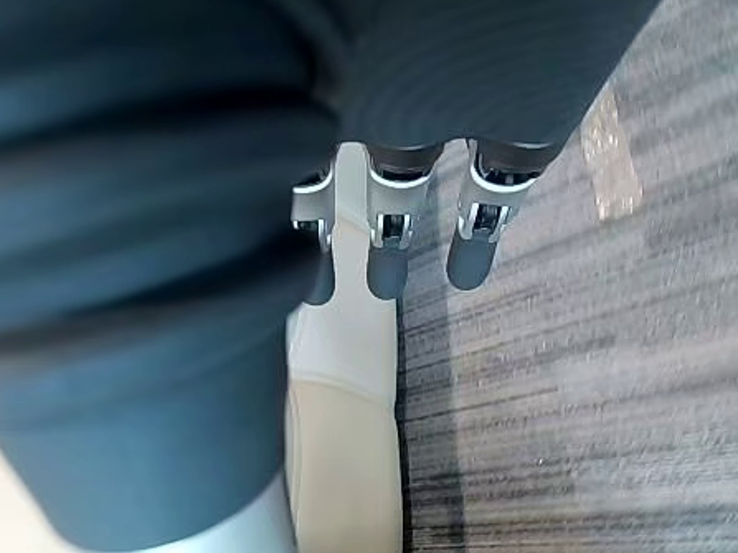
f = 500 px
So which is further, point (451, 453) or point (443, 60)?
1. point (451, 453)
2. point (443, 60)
1. point (451, 453)
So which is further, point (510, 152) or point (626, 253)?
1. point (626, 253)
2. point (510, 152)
1. point (626, 253)
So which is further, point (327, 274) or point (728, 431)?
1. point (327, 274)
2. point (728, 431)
2. point (728, 431)
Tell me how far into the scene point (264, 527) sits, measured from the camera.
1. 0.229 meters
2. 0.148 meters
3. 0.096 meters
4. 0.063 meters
4. 0.063 meters
